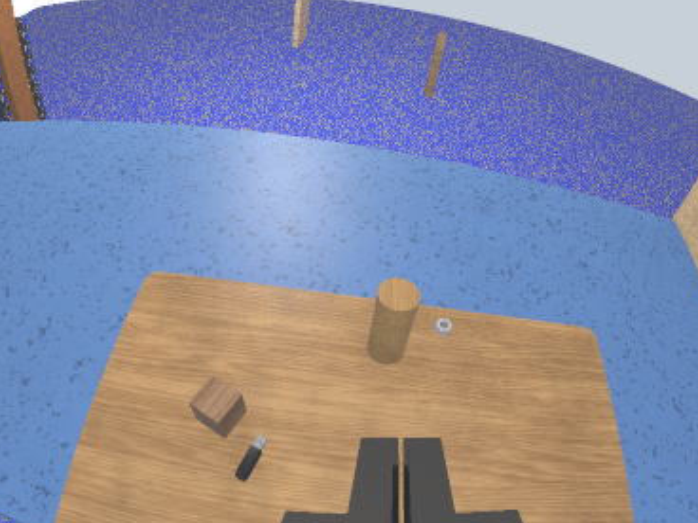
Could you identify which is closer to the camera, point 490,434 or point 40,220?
point 490,434

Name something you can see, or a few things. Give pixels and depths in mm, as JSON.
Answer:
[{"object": "plug", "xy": [251, 459], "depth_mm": 367}, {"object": "nut", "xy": [442, 330], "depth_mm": 481}, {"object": "cylinder", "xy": [393, 319], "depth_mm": 403}, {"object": "block", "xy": [219, 406], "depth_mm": 374}]

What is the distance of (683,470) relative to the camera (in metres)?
0.38

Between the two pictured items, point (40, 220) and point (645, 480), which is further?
point (40, 220)

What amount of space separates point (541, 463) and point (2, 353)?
59.2 centimetres

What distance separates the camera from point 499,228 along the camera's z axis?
0.63 metres

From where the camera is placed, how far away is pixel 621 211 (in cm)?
70.2

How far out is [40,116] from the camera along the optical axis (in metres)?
2.18

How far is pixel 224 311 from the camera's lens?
1.601ft

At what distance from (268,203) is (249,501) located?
388 mm

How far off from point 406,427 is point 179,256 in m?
0.33

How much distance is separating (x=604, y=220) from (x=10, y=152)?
105.6cm

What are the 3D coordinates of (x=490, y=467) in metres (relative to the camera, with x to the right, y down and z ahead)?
(0.128, 0.189, 0.383)

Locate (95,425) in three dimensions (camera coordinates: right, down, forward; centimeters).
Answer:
(-24.8, 14.8, 38.2)

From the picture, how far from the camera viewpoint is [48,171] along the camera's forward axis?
0.66 m

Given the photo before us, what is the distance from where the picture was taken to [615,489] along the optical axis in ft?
1.19

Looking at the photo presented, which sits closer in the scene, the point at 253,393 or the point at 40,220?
the point at 253,393

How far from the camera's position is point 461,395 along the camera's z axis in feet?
1.43
